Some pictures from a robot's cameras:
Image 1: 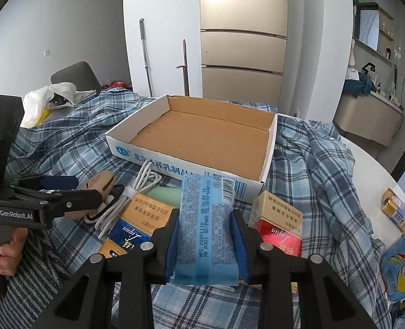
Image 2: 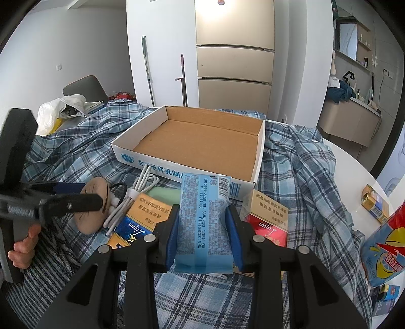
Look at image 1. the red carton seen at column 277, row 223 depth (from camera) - 13.6 centimeters
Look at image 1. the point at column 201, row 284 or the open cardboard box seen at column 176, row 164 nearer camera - the point at column 201, row 284
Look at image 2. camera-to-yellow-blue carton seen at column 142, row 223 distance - 14.8 centimeters
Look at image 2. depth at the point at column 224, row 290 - 11.7 centimeters
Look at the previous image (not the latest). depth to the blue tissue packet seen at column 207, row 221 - 10.1 centimeters
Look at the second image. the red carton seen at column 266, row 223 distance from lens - 13.9 centimeters
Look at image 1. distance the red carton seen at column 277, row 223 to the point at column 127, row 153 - 21.0 centimeters
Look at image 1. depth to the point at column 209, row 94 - 109.6 centimeters
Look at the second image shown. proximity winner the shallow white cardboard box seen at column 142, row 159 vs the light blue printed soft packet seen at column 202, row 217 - the light blue printed soft packet
